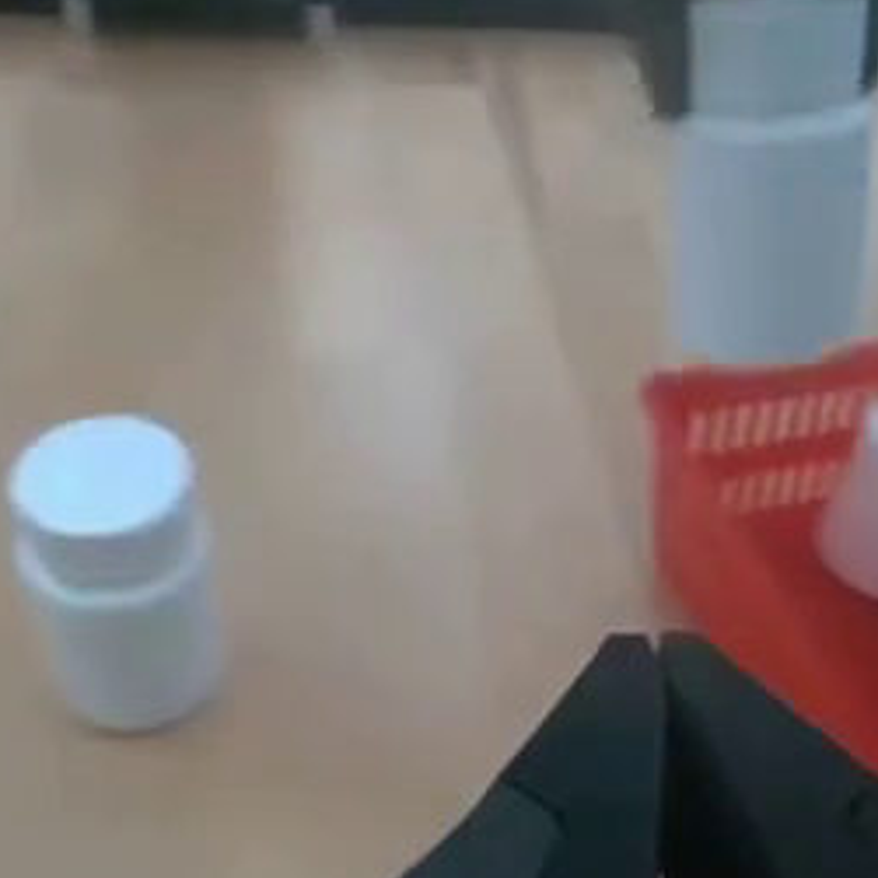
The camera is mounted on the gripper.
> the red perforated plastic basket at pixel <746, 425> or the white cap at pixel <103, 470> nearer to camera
The white cap
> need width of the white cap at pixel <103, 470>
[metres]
Around 0.035 m
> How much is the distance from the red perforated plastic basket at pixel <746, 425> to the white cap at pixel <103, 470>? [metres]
Around 0.175 m
